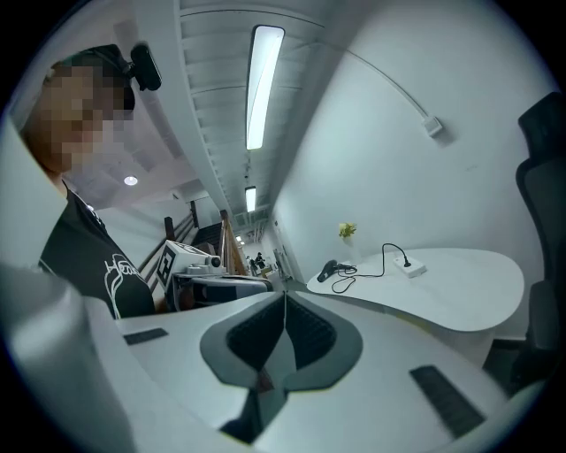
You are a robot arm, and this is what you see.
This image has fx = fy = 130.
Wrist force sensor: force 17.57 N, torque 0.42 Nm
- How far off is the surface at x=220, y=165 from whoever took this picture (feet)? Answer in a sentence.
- From the look of it, the surface at x=220, y=165 is 6.7 ft from the camera.
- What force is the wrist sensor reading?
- The wrist sensor reads a force of 17.57 N.
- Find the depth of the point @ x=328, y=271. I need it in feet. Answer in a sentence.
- Seen from the camera, the point @ x=328, y=271 lies at a depth of 3.1 ft.
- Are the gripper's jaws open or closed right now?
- Closed, or nearly so
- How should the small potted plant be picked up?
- Gently, by its pot
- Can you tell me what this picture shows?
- A fisheye view of a white room with a gripper in front, a person in a dark shirt on the left, and a rounded white table on the right holding a plant, a dark device and a cable.
